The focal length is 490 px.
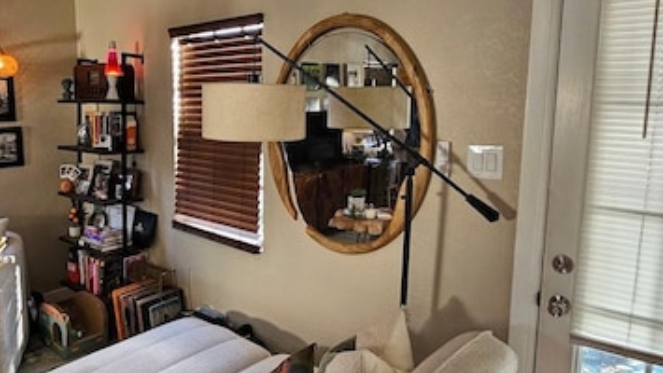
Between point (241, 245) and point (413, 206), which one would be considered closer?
point (413, 206)

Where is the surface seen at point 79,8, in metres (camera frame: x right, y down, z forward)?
(-1.90, -1.35, 3.42)

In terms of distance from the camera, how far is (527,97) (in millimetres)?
1814

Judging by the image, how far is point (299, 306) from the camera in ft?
8.32

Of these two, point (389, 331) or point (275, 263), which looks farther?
point (275, 263)

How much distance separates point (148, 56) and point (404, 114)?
1.83m

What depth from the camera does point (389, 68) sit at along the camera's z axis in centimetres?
209

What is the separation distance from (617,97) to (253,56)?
161cm

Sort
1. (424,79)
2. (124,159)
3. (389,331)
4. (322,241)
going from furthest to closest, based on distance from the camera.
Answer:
(124,159)
(322,241)
(424,79)
(389,331)

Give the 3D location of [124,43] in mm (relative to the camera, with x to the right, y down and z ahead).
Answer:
(-1418, -974, 3149)

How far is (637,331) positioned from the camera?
1.77m

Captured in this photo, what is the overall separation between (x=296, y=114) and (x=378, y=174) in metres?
0.60

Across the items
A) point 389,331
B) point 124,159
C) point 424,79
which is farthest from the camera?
point 124,159

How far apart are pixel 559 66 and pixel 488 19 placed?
0.30m

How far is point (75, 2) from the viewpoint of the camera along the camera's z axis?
3.44 metres

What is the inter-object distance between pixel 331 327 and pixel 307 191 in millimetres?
662

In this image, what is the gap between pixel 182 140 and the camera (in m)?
2.97

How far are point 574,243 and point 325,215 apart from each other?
1000 mm

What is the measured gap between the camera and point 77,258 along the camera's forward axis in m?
3.21

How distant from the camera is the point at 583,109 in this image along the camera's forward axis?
1742 millimetres

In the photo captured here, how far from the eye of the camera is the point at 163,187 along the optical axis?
308 centimetres

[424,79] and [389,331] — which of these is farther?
[424,79]

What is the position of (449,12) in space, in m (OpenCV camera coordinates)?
(0.43, -0.66, 1.94)
